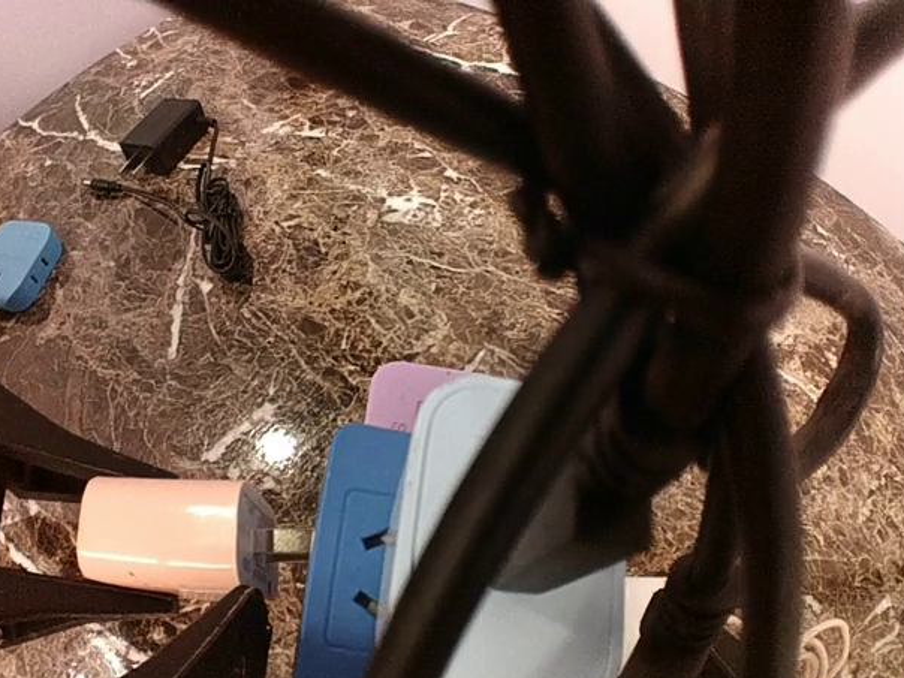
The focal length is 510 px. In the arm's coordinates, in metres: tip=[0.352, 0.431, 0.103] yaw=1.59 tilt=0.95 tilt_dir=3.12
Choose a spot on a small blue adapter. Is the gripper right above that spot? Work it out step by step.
Small blue adapter: pixel (26, 247)
Spot straight below the gripper: (457, 621)
Error right in the image ≈ -0.250 m
Error up in the image ≈ 0.168 m
Image right, in the arm's axes = (cos(yaw), sin(yaw)) = (cos(1.59), sin(1.59)) = (-0.019, 1.000)
Image up, in the arm's axes = (-sin(yaw), cos(yaw)) = (-1.000, -0.019)
Move = error right · image right + error up · image up = -0.250 · (-0.019, 1.000) + 0.168 · (-1.000, -0.019) = (-0.163, -0.253) m
Goal = tip + move = (0.352, 0.431) + (-0.163, -0.253) = (0.189, 0.178) m
Distance to move = √((-0.163)² + (-0.253)²) = 0.301 m
Lined up (within 0.02 m)? 0.301 ≥ 0.02, so no
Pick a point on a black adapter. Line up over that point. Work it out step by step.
Black adapter: pixel (175, 126)
Spot straight below the gripper: (457, 621)
Error right in the image ≈ -0.169 m
Error up in the image ≈ 0.254 m
Image right, in the arm's axes = (cos(yaw), sin(yaw)) = (cos(1.59), sin(1.59)) = (-0.019, 1.000)
Image up, in the arm's axes = (-sin(yaw), cos(yaw)) = (-1.000, -0.019)
Move = error right · image right + error up · image up = -0.169 · (-0.019, 1.000) + 0.254 · (-1.000, -0.019) = (-0.251, -0.174) m
Goal = tip + move = (0.352, 0.431) + (-0.251, -0.174) = (0.101, 0.257) m
Distance to move = √((-0.251)² + (-0.174)²) = 0.305 m
Lined up before the move (within 0.02 m)? 0.305 ≥ 0.02, so no
